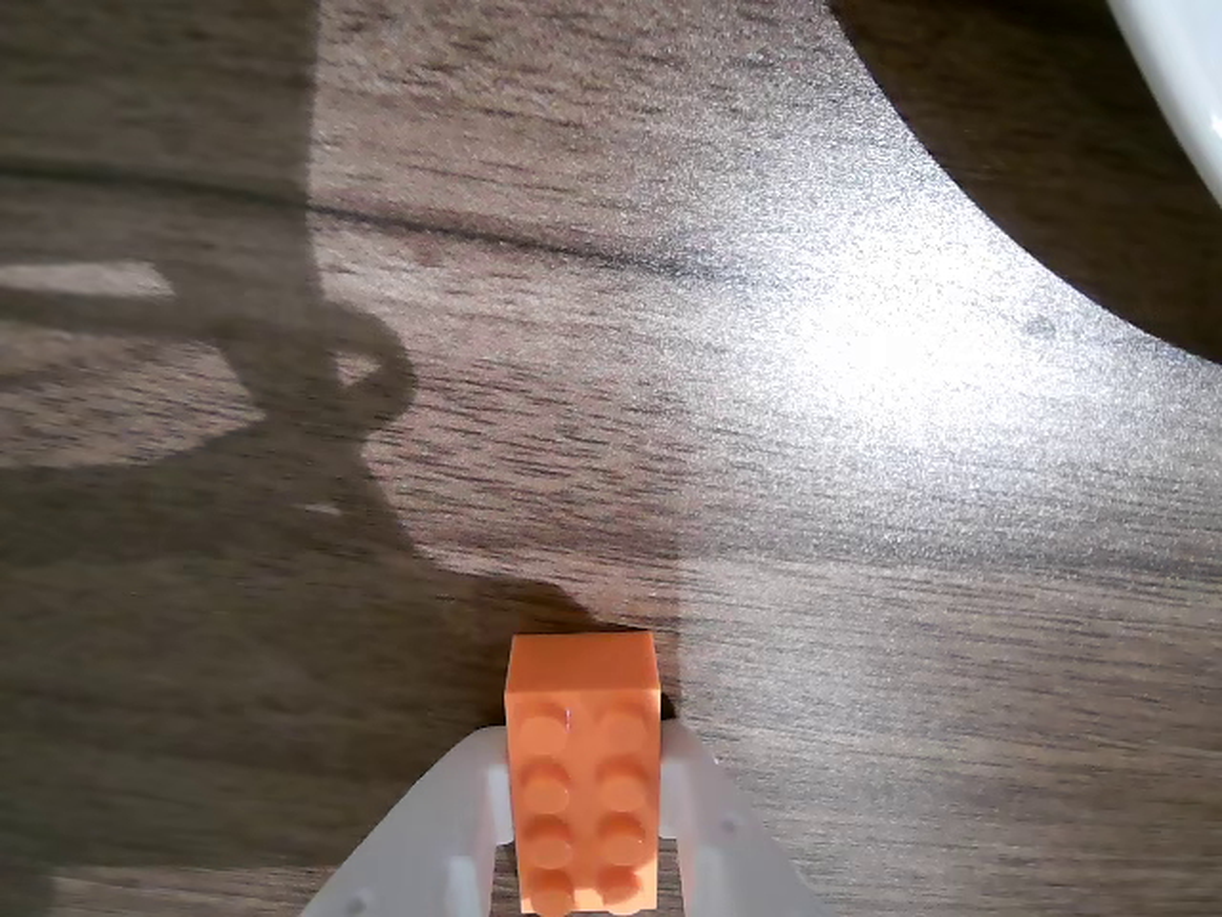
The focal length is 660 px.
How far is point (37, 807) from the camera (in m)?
0.10
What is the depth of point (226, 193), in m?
0.08
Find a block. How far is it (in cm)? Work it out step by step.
Location: (583, 692)
Endpoints: (510, 774), (659, 774)
Size in pixels = 659 - 510 = 149 px
True size ≈ 2.0 cm
Depth = focal length × true size / size in pixels = 660 × 2.0 / 149 = 8.9 cm
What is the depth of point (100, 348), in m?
0.08
